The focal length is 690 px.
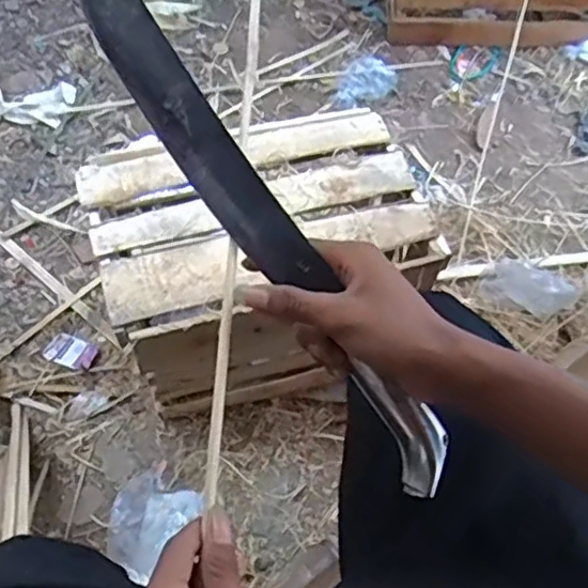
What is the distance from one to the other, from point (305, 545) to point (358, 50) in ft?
4.08

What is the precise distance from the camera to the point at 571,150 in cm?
175.1

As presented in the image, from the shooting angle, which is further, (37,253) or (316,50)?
(316,50)

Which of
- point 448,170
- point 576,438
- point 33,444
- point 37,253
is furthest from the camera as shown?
point 448,170

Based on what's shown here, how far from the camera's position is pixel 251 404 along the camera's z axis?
1.33 metres

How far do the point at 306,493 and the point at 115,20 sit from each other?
1.02m

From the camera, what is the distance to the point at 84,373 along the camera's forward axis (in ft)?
4.39

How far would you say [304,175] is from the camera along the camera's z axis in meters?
1.10

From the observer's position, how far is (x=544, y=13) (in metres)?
1.85

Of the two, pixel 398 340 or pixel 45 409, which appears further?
pixel 45 409

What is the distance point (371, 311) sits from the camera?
15.80 inches

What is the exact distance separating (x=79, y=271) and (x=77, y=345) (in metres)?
0.18

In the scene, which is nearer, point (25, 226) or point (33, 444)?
point (33, 444)

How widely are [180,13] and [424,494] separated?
1.70m

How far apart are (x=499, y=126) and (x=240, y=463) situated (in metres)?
1.08

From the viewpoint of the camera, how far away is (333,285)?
0.44 m

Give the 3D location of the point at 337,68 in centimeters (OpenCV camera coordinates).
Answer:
(11.1, -58.2, 178.3)

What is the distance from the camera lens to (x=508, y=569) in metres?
0.48

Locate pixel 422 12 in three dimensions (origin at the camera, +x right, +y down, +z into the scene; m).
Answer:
(0.333, -0.731, 1.800)

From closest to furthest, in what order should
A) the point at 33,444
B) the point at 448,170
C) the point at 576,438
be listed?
1. the point at 576,438
2. the point at 33,444
3. the point at 448,170

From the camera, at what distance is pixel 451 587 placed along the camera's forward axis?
1.621 ft

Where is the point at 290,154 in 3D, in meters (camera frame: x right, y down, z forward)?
(-0.007, -0.230, 1.134)

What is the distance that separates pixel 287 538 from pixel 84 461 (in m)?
0.40
